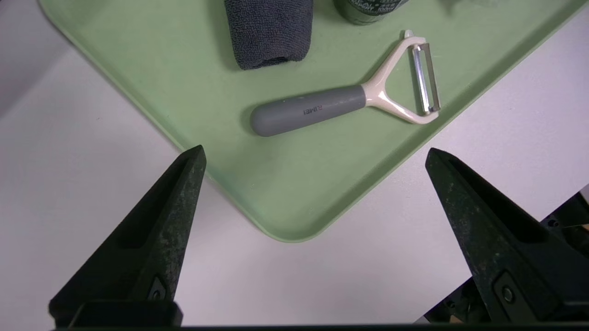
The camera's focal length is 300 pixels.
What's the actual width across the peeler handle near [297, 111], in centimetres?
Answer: 2.1 centimetres
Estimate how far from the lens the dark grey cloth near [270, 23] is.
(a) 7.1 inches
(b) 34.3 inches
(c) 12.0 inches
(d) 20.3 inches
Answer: a
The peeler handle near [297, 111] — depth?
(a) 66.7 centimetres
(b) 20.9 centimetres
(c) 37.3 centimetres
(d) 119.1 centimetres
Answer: b
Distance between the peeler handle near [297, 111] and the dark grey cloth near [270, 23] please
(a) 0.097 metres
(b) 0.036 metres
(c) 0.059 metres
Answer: c
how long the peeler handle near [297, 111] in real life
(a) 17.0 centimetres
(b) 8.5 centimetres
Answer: b
